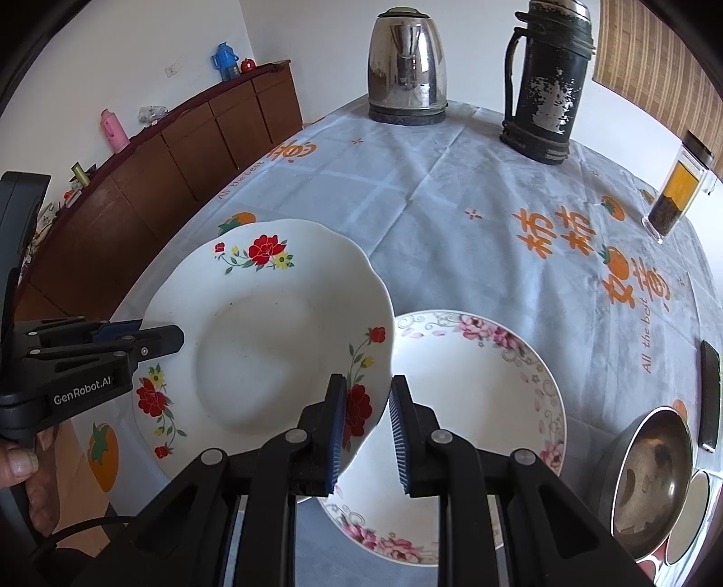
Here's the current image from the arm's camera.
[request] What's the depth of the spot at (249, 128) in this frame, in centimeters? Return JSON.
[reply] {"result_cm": 165.4}
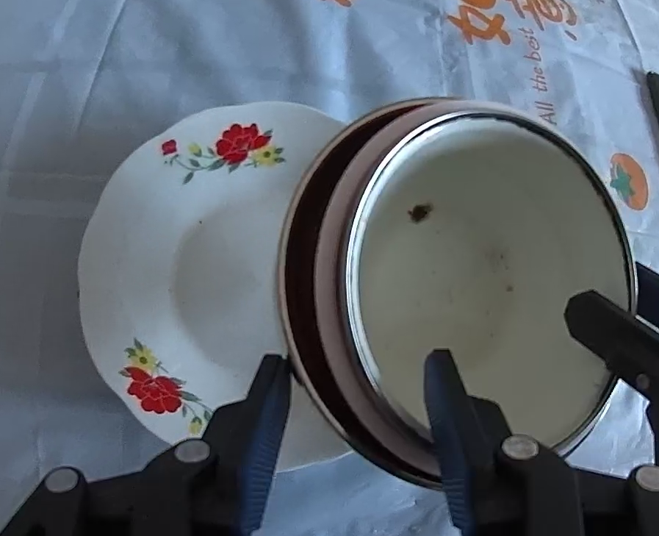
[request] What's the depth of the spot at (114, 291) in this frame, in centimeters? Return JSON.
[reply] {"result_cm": 18.8}
